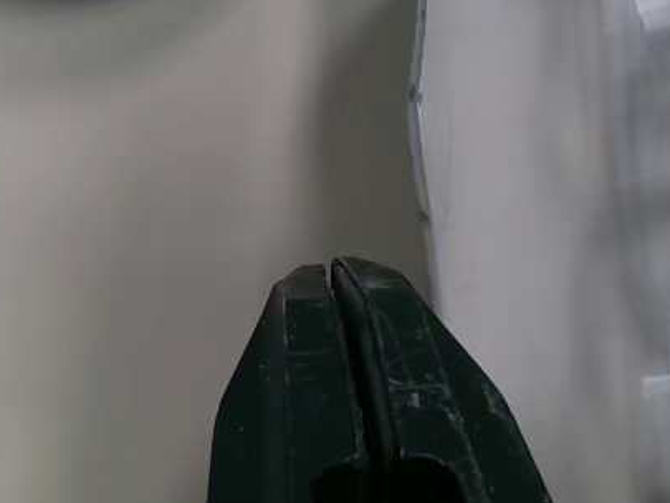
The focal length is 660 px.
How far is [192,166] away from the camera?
0.162 metres

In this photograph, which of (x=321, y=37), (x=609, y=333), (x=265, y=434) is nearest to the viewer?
(x=265, y=434)

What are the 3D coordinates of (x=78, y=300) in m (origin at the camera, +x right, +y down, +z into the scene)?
(-0.068, 0.013, 0.167)

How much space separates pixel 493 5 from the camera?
14.7 centimetres

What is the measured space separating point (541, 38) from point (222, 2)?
79mm

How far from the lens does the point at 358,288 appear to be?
8.3 cm

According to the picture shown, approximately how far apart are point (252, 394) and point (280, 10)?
119 mm

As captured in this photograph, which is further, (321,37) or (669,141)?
(321,37)

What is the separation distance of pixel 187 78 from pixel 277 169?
0.119ft

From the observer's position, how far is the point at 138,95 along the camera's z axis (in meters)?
0.168

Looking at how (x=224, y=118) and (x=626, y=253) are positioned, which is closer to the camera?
(x=626, y=253)

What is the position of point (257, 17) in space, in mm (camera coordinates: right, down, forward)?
(-20, -60, 161)

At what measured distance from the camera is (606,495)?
12.8 centimetres

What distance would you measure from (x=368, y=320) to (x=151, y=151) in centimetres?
10.8

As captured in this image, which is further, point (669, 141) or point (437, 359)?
point (669, 141)

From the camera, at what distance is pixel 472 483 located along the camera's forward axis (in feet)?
0.198

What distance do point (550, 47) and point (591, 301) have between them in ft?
0.180

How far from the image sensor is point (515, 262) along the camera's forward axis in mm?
139

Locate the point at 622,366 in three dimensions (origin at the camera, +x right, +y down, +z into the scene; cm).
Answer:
(5.4, 2.2, 13.0)

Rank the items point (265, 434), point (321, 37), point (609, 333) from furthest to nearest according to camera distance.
1. point (321, 37)
2. point (609, 333)
3. point (265, 434)

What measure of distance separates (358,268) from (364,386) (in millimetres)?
22

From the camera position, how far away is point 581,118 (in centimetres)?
13.9

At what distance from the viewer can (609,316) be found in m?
0.132
